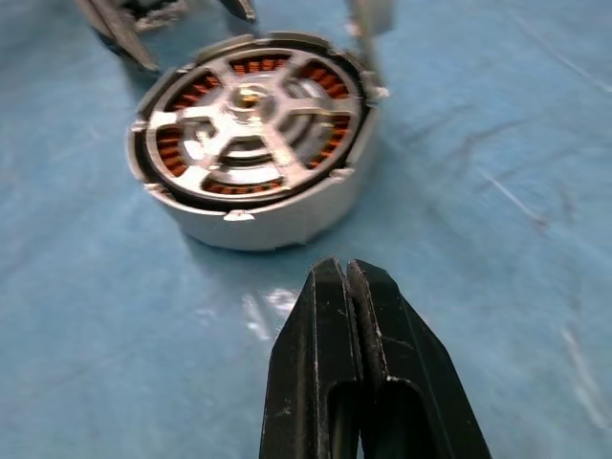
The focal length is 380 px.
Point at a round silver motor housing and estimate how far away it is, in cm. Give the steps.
Pixel: (251, 138)
Edge pixels: (128, 141), (373, 141)
Size in pixels = 373 - 128 = 245 px
Physical size: about 9.2 cm
Distance from the camera = focal length * physical size / size in pixels = 380 * 9.2 / 245 = 14.3 cm
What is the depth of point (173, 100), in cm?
15.0
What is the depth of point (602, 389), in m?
0.106
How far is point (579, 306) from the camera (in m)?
0.117
